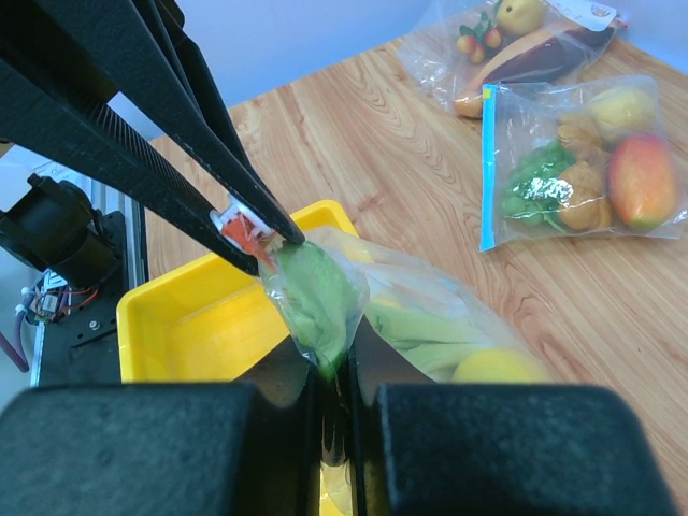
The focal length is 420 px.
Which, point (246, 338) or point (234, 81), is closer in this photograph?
point (246, 338)

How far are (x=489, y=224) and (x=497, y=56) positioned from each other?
0.954 ft

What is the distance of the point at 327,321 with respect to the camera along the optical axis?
0.317 ft

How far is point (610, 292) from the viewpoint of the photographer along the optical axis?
0.372 metres

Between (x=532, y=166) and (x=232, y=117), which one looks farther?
(x=232, y=117)

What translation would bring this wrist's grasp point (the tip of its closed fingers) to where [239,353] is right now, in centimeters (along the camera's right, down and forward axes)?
(-10.0, 7.8, 27.1)

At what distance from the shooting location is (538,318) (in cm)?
37.4

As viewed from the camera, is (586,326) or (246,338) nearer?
(586,326)

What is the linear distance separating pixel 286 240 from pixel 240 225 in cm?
1.4

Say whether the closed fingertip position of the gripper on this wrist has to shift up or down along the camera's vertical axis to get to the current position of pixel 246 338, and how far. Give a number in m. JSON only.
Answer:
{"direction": "down", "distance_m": 0.064}

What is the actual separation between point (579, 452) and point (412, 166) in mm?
510

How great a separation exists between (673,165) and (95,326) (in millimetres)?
614

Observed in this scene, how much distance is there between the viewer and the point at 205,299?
0.450 metres

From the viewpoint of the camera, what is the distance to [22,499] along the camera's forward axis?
0.028 metres

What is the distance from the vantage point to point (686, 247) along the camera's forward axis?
0.379 meters

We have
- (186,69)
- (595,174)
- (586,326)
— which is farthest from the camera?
(595,174)

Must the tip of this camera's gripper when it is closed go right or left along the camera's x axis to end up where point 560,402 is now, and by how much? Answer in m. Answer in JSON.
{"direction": "right", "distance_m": 0.019}

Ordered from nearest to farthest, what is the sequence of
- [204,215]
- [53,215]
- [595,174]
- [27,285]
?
[204,215] → [595,174] → [53,215] → [27,285]

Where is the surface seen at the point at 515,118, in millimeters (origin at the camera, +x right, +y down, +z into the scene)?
(203, -159, 477)

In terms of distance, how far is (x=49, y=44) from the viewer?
10.6 centimetres

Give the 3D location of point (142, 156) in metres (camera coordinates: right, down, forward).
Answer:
(-0.048, -0.024, 0.100)

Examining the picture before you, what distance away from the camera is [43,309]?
1.667 feet

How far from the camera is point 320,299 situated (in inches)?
3.94

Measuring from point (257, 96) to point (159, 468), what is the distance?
73.2 cm

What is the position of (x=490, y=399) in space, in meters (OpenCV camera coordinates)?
(0.012, 0.011, 0.033)

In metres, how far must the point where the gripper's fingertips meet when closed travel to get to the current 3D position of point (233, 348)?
0.304

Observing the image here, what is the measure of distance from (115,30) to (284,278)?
6.3 cm
